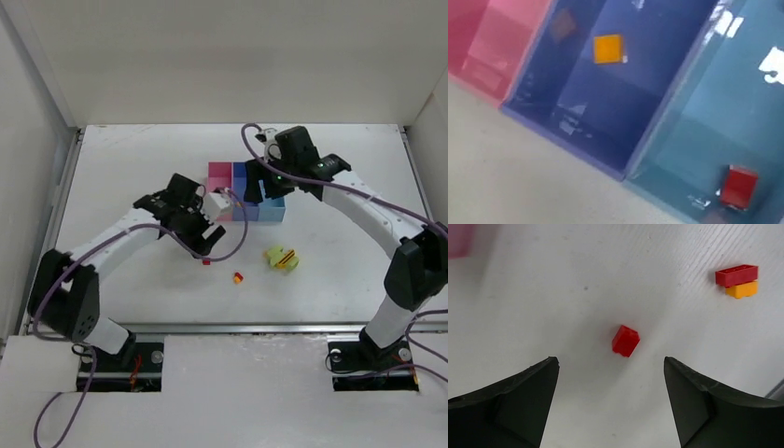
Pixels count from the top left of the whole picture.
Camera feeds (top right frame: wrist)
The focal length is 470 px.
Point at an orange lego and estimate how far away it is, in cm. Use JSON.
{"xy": [608, 49], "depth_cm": 28.4}
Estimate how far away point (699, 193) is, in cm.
28.0
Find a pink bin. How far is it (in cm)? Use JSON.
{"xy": [476, 13], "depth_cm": 31.0}
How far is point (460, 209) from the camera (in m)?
0.349
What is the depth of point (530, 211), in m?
0.331
